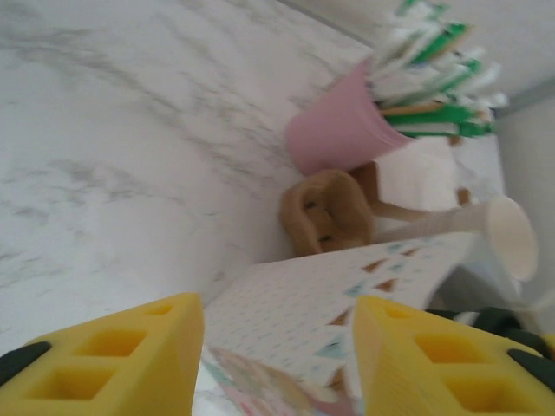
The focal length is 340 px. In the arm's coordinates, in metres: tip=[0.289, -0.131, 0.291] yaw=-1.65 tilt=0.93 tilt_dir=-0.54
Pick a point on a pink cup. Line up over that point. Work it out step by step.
Pink cup: pixel (342, 132)
Spot straight below the gripper: (134, 308)
Gap right in the image ≈ 0.181 m
Gap up in the image ≈ 0.193 m
Image right, in the arm's axes = (cos(yaw), sin(yaw)) = (cos(-1.65), sin(-1.65)) = (-0.079, -0.997)
Image up, in the arm's axes = (-sin(yaw), cos(yaw)) = (0.997, -0.079)
Move = gap right · image right + gap up · image up = 0.181 · (-0.079, -0.997) + 0.193 · (0.997, -0.079) = (0.178, -0.196) m
New position = tip + move = (0.289, -0.131) + (0.178, -0.196) = (0.467, -0.327) m
Distance to move = √(0.178² + (-0.196)²) = 0.265 m
Lined up to begin with (within 0.02 m)? 0.265 ≥ 0.02, so no
